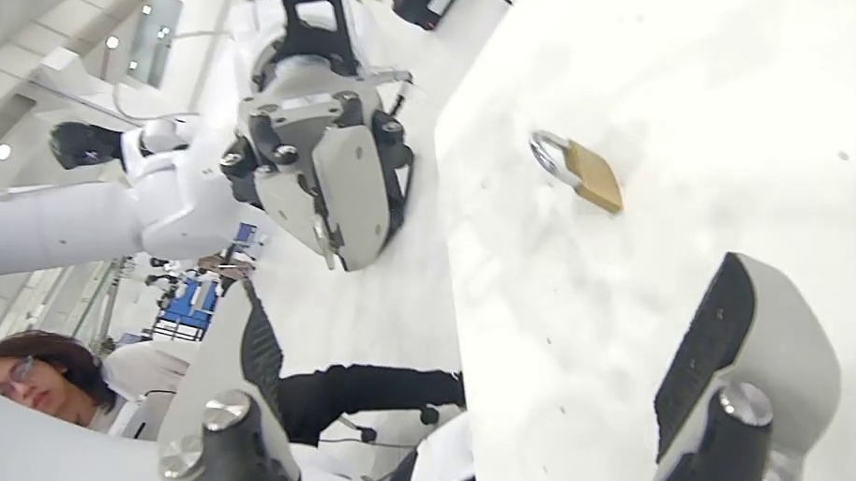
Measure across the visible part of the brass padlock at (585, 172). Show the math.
True size ≈ 6.7 cm
Endpoints: (531, 132), (623, 201)
Size in the image = √((623 - 531)² + (201 - 132)²) = 115 px
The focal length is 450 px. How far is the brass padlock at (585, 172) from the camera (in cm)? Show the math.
Depth = focal length · true size / size in the image = 450 · 6.7 / 115 = 26.2 cm
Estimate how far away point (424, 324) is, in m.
1.855
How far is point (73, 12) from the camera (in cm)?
446.5
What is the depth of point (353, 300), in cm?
263.6
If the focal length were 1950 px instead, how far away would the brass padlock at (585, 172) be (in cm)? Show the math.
Depth = focal length · true size / size in the image = 1950 · 6.7 / 115 = 113.6 cm
